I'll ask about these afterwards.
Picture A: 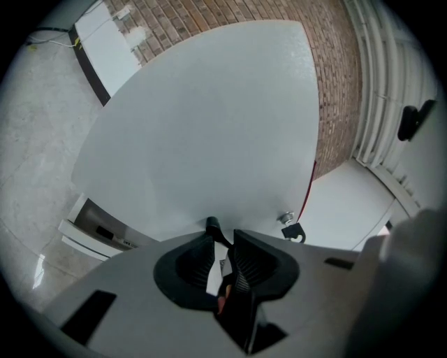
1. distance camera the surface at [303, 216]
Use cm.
105.9
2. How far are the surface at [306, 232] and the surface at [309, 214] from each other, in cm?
23.2
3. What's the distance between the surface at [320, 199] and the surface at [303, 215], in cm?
34.2
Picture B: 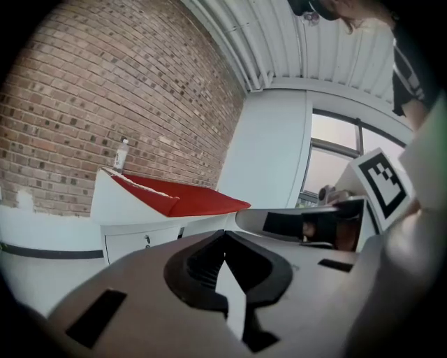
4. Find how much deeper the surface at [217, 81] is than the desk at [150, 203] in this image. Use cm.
69.2
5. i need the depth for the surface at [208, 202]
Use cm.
70.5
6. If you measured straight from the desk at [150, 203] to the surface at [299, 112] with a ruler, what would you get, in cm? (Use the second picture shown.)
198.7
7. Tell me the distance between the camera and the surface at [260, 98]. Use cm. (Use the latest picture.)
157.1
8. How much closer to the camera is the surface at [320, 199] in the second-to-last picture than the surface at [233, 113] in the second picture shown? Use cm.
43.4
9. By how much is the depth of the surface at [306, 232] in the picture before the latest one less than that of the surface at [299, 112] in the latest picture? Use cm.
29.0
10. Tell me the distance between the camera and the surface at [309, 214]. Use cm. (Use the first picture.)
103.6
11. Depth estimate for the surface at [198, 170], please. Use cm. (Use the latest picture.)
126.5
